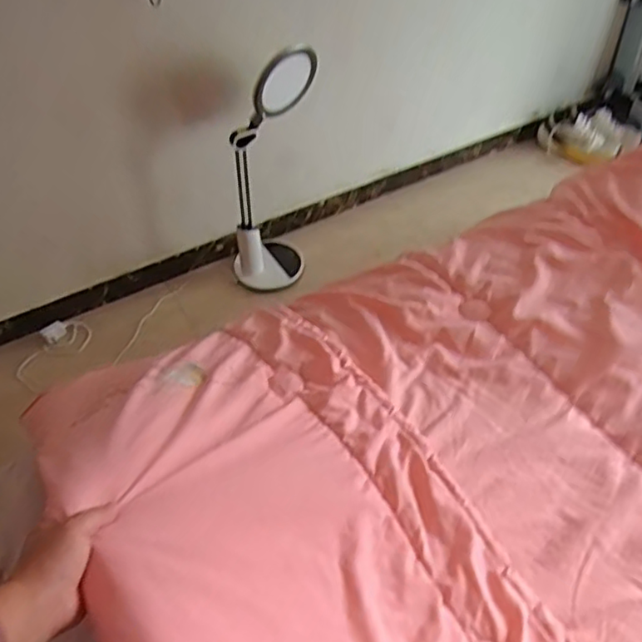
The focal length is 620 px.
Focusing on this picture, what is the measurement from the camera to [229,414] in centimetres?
75.0

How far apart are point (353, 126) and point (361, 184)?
0.194m

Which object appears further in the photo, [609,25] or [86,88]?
[609,25]

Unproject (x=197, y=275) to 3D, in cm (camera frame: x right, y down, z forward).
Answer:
(-34.7, -12.7, 174.4)

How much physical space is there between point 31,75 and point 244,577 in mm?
968

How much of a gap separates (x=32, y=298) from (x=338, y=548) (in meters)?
1.216

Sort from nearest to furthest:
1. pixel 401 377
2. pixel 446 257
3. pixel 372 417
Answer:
pixel 372 417, pixel 401 377, pixel 446 257

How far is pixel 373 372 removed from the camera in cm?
93.0

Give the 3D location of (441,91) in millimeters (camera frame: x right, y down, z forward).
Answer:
(367, -702, 1897)

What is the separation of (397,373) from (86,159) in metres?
0.863

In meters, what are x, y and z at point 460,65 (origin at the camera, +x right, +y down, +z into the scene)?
(0.420, -0.771, 1.874)

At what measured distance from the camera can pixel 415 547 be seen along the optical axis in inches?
26.73

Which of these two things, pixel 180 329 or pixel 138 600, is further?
pixel 180 329

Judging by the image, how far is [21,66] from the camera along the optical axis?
106.8cm

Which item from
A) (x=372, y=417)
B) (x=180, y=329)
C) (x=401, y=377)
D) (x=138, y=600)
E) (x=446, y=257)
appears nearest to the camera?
(x=138, y=600)

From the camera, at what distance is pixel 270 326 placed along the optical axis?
98.2 centimetres

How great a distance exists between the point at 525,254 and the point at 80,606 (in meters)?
0.892

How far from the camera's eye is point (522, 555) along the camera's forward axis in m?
0.733

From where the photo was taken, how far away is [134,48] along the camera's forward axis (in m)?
1.256

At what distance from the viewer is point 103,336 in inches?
64.41

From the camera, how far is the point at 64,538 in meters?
0.520

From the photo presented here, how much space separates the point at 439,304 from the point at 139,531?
0.633m

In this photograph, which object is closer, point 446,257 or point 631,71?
point 446,257
